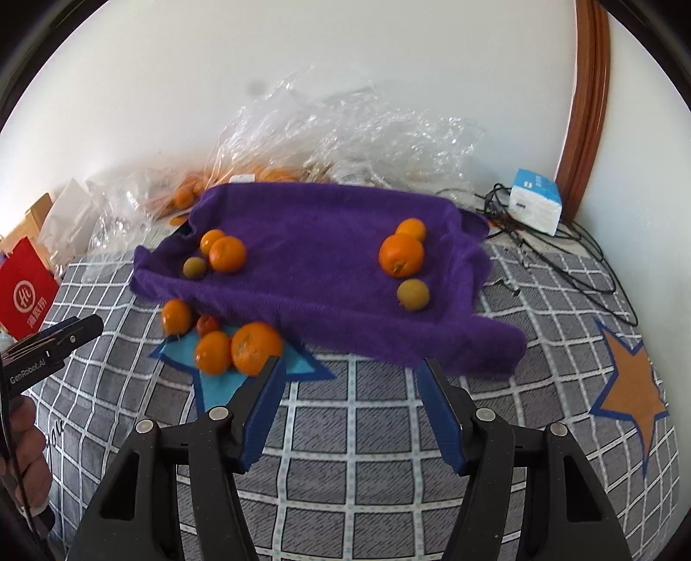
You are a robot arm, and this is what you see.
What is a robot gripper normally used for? It is used for grasping, holding and moving objects.
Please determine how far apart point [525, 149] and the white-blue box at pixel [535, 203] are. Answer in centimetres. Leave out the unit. 18.3
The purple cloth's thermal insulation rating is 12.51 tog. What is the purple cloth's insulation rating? The purple cloth's insulation rating is 12.51 tog.
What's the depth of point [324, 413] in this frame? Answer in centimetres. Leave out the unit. 17.0
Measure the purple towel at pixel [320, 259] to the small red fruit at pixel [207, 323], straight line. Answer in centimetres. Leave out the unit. 13.0
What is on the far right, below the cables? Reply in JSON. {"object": "orange star with a blue border"}
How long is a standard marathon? A standard marathon is about 42.2 kilometres long.
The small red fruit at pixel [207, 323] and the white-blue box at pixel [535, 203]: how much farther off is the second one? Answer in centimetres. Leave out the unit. 11.1
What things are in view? There is a purple cloth, several orange and brownish round fruits, clear plastic bags, star shapes, black cables, a blue and white pack, a red bag or box, a checked cloth and black grippers.
